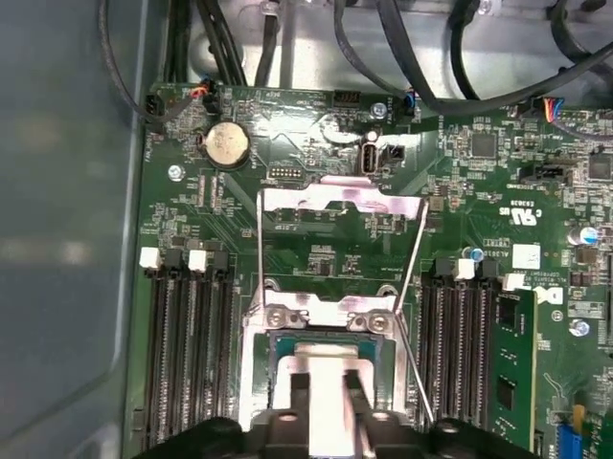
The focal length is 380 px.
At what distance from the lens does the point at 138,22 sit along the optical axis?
0.17 m

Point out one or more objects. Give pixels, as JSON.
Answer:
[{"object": "cpu cover", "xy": [340, 202]}]

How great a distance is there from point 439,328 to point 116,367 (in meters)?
0.15

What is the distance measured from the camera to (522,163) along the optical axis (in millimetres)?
183

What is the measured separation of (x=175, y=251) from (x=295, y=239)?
54 mm

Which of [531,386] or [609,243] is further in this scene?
[609,243]

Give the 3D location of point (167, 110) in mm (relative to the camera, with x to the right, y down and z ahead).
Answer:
(-66, -59, 181)

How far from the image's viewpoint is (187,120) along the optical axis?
0.592 feet

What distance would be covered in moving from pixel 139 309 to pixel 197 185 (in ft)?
0.21

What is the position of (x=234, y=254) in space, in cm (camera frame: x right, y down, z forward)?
(-3.3, 1.0, 17.8)

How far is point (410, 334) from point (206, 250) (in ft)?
0.34

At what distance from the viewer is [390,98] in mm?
184

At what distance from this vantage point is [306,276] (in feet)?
0.58

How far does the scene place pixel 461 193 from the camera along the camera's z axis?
0.18 meters

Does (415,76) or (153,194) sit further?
(153,194)

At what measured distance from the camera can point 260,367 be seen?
173 millimetres

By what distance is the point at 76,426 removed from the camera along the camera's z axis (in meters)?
0.14
